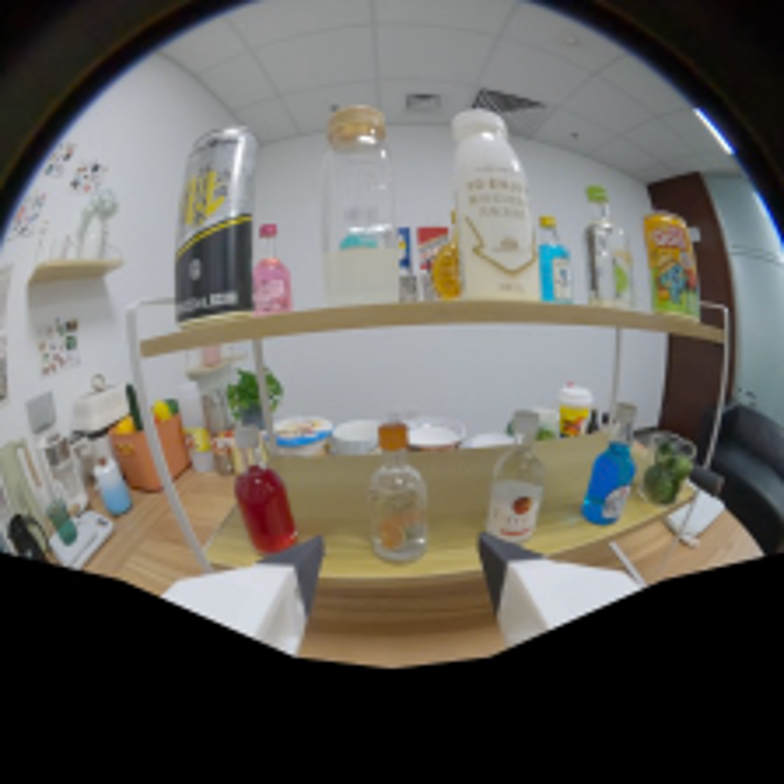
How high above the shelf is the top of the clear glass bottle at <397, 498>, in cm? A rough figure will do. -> about 10 cm
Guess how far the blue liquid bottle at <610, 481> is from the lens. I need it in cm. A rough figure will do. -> about 18 cm
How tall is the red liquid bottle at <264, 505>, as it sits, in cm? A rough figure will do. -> about 10 cm
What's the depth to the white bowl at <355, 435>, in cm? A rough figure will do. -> about 63 cm
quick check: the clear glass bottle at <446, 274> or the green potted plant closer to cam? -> the clear glass bottle
